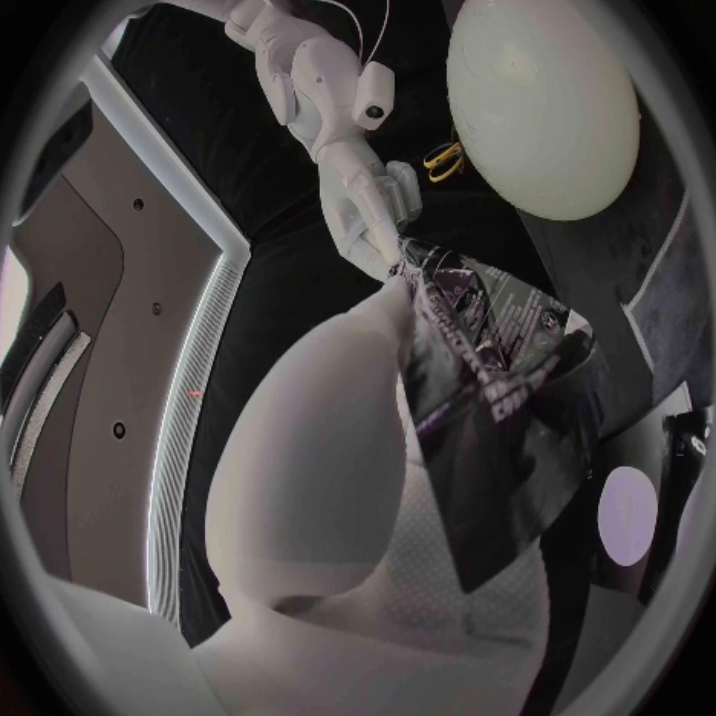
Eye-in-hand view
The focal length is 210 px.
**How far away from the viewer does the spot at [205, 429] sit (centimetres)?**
103.7 centimetres

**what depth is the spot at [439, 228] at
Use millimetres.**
733 millimetres

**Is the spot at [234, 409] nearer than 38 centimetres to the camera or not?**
no

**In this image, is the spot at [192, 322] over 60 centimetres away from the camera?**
yes

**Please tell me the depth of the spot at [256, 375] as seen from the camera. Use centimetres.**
94.7 centimetres

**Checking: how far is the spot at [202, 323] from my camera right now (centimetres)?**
117.0 centimetres

